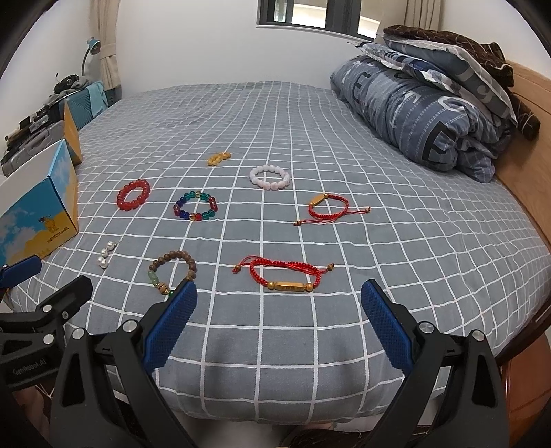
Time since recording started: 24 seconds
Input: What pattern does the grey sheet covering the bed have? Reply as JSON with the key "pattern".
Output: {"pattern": "checked grid of pale lines"}
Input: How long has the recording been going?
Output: 24 seconds
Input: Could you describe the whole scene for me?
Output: A bed with a grey sheet fills most of the view, with several bracelets and other small items spread out on it. Folded bedding is piled at the far right, and a blue and yellow box sits at the left. Black gripper parts with blue pads reach in from the bottom and left edges.
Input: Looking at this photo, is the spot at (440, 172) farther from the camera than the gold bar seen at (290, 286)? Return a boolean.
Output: True
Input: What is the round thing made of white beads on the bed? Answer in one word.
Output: Bracelet
